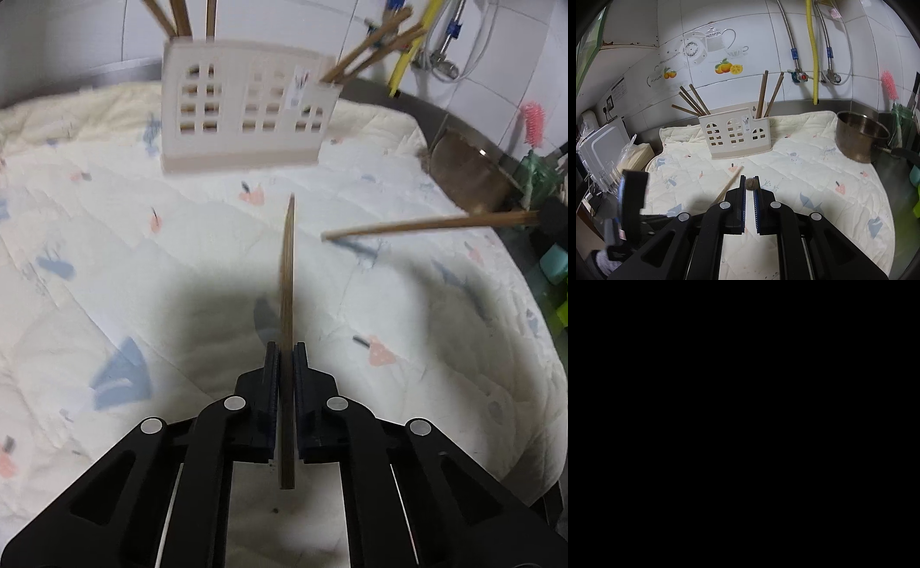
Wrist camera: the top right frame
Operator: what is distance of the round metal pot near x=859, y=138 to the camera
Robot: I'd say 23.5 cm.
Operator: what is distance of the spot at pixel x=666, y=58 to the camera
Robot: I'd say 37.4 cm.
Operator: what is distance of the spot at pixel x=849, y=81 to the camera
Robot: I'd say 38.6 cm.
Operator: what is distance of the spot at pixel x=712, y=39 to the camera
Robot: I'd say 34.8 cm.
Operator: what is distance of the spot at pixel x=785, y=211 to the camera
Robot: I'd say 7.1 cm.
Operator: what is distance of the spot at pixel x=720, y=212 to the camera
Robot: I'd say 7.1 cm.
